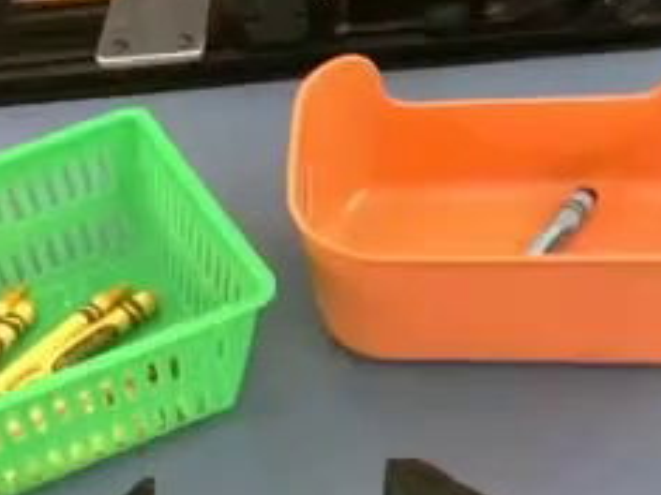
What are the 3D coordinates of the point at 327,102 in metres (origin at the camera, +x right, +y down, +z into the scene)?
(-0.003, -0.049, 0.325)

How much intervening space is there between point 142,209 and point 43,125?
0.105 m

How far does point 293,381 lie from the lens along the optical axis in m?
0.301

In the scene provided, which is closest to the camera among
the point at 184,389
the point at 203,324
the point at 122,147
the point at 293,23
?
the point at 203,324

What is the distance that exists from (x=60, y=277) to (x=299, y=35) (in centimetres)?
16.1

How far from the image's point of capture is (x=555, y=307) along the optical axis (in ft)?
0.911

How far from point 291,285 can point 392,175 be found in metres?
0.059

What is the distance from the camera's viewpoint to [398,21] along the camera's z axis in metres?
0.443

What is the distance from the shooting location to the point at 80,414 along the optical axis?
0.820ft

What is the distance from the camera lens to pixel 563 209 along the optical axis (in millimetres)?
345

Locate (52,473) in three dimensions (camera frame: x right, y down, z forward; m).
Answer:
(-0.085, 0.069, 0.265)

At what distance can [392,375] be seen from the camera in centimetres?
30.2

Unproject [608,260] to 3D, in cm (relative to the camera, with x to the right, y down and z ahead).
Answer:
(7.2, 0.4, 26.1)

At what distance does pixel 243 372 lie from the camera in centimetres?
27.9

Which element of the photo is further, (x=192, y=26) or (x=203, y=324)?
(x=192, y=26)

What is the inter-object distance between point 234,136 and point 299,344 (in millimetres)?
119

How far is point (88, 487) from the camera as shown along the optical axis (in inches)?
10.62

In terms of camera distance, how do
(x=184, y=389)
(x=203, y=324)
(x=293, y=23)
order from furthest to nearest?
(x=293, y=23), (x=184, y=389), (x=203, y=324)

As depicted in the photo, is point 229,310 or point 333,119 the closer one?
point 229,310

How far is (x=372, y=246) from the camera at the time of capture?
1.119 feet

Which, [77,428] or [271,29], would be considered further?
[271,29]

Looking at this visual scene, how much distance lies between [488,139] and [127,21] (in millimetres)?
194

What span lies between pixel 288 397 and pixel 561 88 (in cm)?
19.1
